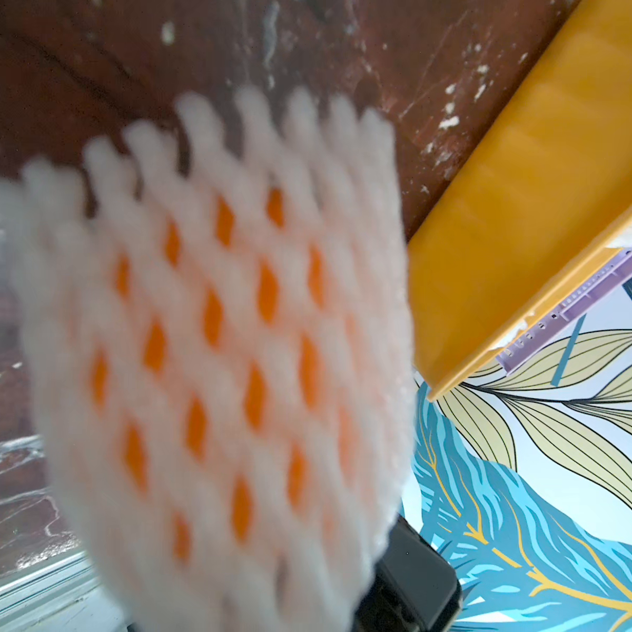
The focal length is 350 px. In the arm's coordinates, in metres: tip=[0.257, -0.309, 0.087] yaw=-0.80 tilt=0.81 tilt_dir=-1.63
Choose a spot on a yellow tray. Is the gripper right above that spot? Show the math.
Yellow tray: pixel (610, 132)
Going straight down, the gripper lands at: (162, 323)
Gap right in the picture: about 0.152 m
Gap up in the picture: about 0.035 m
Picture right, in the arm's axes = (cos(yaw), sin(yaw)) = (cos(-0.80), sin(-0.80)) = (0.697, -0.717)
Picture up, in the arm's axes = (-sin(yaw), cos(yaw)) = (0.717, 0.697)
Move = gap right * picture right + gap up * picture up = 0.152 * (0.697, -0.717) + 0.035 * (0.717, 0.697) = (0.131, -0.085) m
New position = tip + move = (0.257, -0.309) + (0.131, -0.085) = (0.388, -0.394) m
Distance to move = sqrt(0.131^2 + (-0.085)^2) = 0.156 m
Lined up (within 0.02 m)? 0.156 >= 0.02, so no
